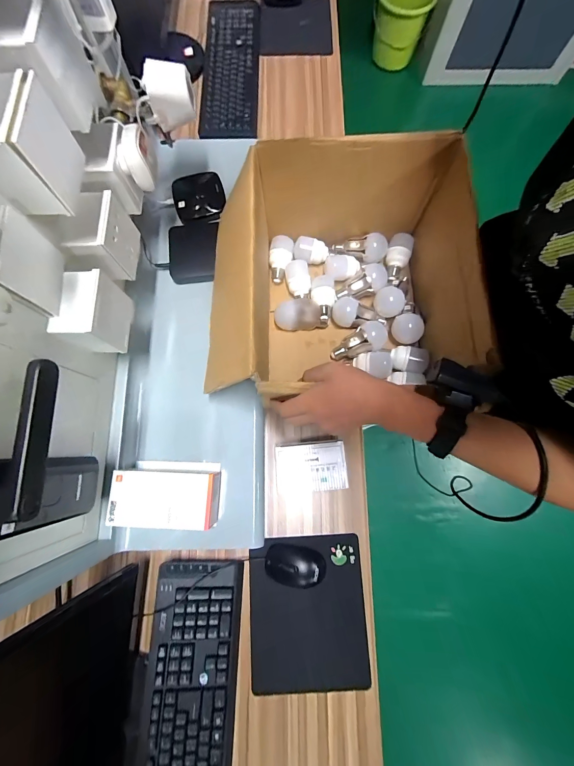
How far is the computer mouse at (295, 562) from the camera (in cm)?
54.1
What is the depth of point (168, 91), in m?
0.464
